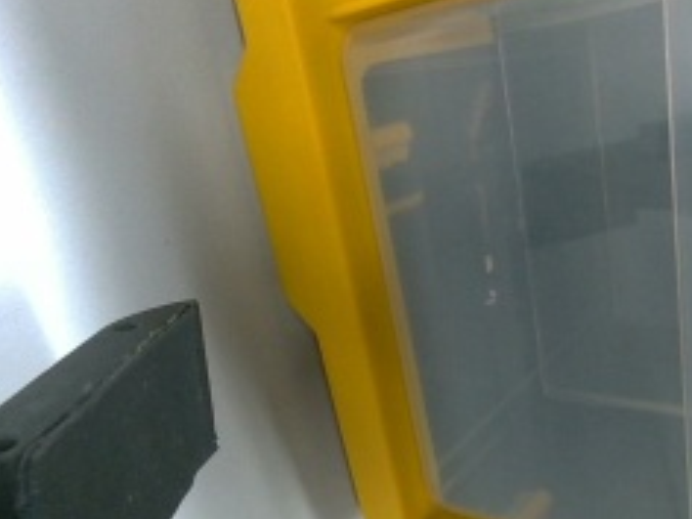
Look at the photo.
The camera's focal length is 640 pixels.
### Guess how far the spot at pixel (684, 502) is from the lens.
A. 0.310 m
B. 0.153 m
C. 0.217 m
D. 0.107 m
D. 0.107 m

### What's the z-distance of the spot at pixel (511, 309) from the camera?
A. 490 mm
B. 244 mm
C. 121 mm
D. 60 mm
C. 121 mm

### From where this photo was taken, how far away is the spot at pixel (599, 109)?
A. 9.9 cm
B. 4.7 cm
A. 9.9 cm

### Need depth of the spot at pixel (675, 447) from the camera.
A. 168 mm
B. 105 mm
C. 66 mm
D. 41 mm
B. 105 mm

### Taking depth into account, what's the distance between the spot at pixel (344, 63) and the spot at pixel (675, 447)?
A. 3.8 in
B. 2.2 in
A. 3.8 in

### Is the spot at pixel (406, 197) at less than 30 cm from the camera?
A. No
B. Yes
B. Yes

